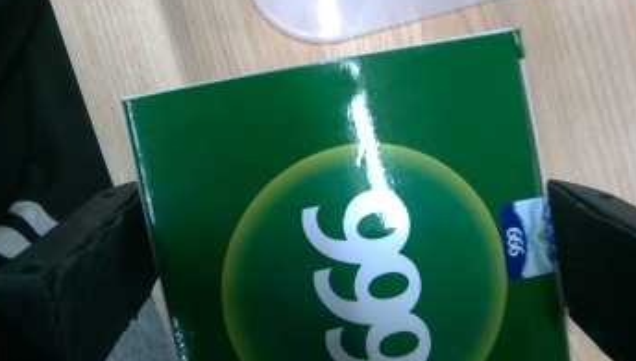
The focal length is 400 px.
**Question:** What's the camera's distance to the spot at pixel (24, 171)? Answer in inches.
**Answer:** Approximately 9.1 inches.

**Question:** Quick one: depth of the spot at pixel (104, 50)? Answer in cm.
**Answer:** Approximately 13.9 centimetres.

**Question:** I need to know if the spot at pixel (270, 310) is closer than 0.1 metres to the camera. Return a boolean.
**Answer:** True

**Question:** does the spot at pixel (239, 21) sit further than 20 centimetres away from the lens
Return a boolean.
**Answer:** False

